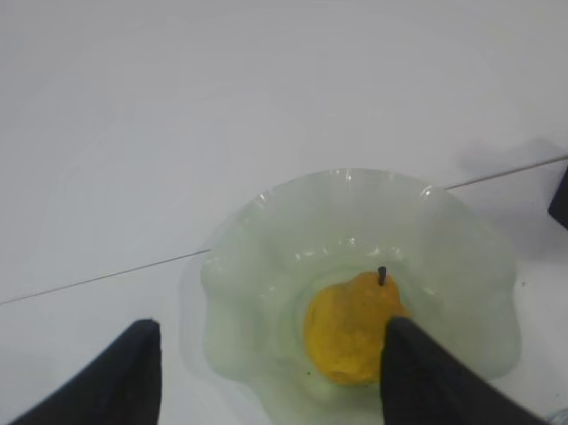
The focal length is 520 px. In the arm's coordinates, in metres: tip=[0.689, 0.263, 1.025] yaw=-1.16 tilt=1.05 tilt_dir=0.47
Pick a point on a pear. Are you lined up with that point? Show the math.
Pear: pixel (346, 330)
Going straight down, the gripper lands: below the image
Offset right in the image ≈ 0.032 m
Offset up in the image ≈ 0.103 m
Image right, in the arm's axes = (cos(yaw), sin(yaw)) = (cos(-1.16), sin(-1.16)) = (0.399, -0.917)
Image up, in the arm's axes = (-sin(yaw), cos(yaw)) = (0.917, 0.399)
Move = offset right × image right + offset up × image up = 0.032 × (0.399, -0.917) + 0.103 × (0.917, 0.399) = (0.107, 0.012) m
Goal = tip + move = (0.689, 0.263) + (0.107, 0.012) = (0.796, 0.275) m
Length of the move = √(0.107² + 0.012²) = 0.108 m
Lined up (within 0.02 m)? 0.108 ≥ 0.02, so no
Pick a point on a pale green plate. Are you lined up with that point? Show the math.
Pale green plate: pixel (239, 257)
Going straight down, the gripper lands: below the image
Offset right in the image ≈ -0.043 m
Offset up in the image ≈ 0.182 m
Image right, in the arm's axes = (cos(yaw), sin(yaw)) = (cos(-1.16), sin(-1.16)) = (0.399, -0.917)
Image up, in the arm's axes = (-sin(yaw), cos(yaw)) = (0.917, 0.399)
Move = offset right × image right + offset up × image up = -0.043 × (0.399, -0.917) + 0.182 × (0.917, 0.399) = (0.150, 0.112) m
Goal = tip + move = (0.689, 0.263) + (0.150, 0.112) = (0.839, 0.375) m
Length of the move = √(0.150² + 0.112²) = 0.187 m
Lined up (within 0.02 m)? 0.187 ≥ 0.02, so no
